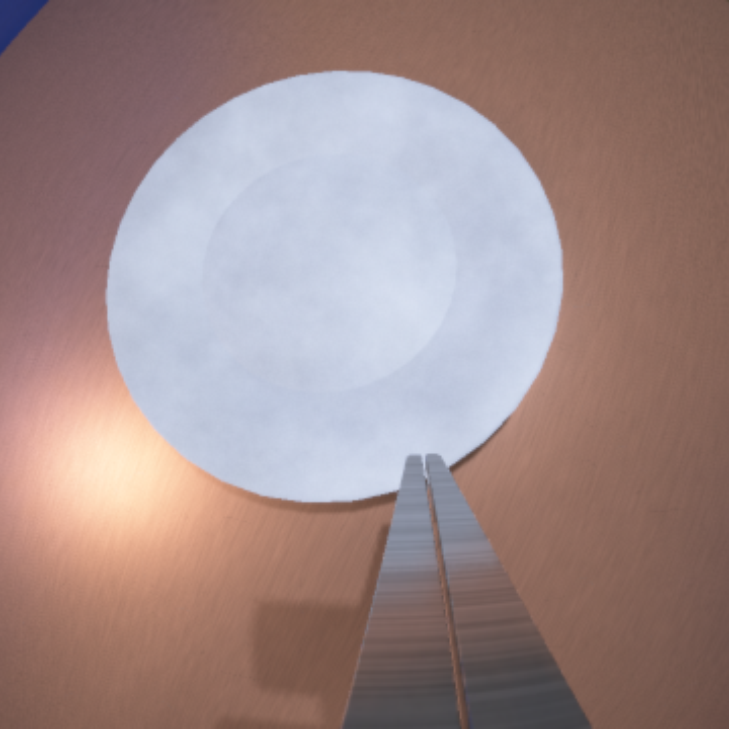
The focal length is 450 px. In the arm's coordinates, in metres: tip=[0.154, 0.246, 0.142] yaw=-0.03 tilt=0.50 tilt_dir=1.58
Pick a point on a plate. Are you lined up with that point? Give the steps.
Plate: pixel (333, 286)
Spot straight below the gripper: (412, 451)
Error right in the picture ≈ -0.037 m
Error up in the picture ≈ 0.083 m
Picture right, in the arm's axes = (cos(yaw), sin(yaw)) = (cos(-0.03), sin(-0.03)) = (1.000, -0.030)
Picture up, in the arm's axes = (-sin(yaw), cos(yaw)) = (0.030, 1.000)
Move = error right × picture right + error up × picture up = -0.037 × (1.000, -0.030) + 0.083 × (0.030, 1.000) = (-0.035, 0.084) m
Goal = tip + move = (0.154, 0.246) + (-0.035, 0.084) = (0.119, 0.330) m
Distance to move = √((-0.035)² + 0.084²) = 0.091 m
Lined up (within 0.02 m)? 0.091 ≥ 0.02, so no
